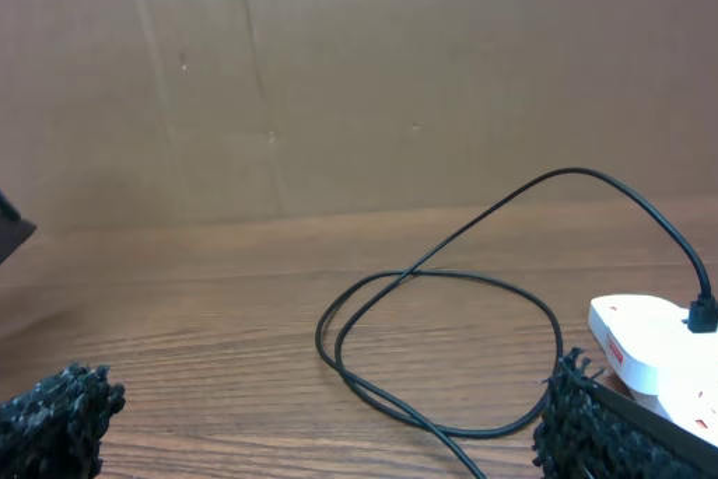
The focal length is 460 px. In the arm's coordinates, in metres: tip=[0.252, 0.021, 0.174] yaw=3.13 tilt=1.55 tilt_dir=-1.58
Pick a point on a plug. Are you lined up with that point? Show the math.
Plug: at (703, 311)
Where the gripper would land, going straight down: below the image
Error right in the image ≈ 0.208 m
Error up in the image ≈ 0.149 m
Image right, in the arm's axes = (cos(yaw), sin(yaw)) = (cos(3.13), sin(3.13)) = (-1.000, 0.012)
Image up, in the arm's axes = (-sin(yaw), cos(yaw)) = (-0.012, -1.000)
Move = error right × image right + error up × image up = 0.208 × (-1.000, 0.012) + 0.149 × (-0.012, -1.000) = (-0.210, -0.147) m
New position = tip + move = (0.252, 0.021) + (-0.210, -0.147) = (0.042, -0.126) m
Length of the move = √((-0.210)² + (-0.147)²) = 0.256 m
Lined up (within 0.02 m)? 0.256 ≥ 0.02, so no
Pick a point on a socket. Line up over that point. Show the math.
Socket: at (657, 331)
Where the gripper would land, going straight down: below the image
Error right in the image ≈ 0.188 m
Error up in the image ≈ 0.155 m
Image right, in the arm's axes = (cos(yaw), sin(yaw)) = (cos(3.13), sin(3.13)) = (-1.000, 0.012)
Image up, in the arm's axes = (-sin(yaw), cos(yaw)) = (-0.012, -1.000)
Move = error right × image right + error up × image up = 0.188 × (-1.000, 0.012) + 0.155 × (-0.012, -1.000) = (-0.190, -0.153) m
New position = tip + move = (0.252, 0.021) + (-0.190, -0.153) = (0.062, -0.132) m
Length of the move = √((-0.190)² + (-0.153)²) = 0.244 m
Lined up before moving (within 0.02 m)? 0.244 ≥ 0.02, so no
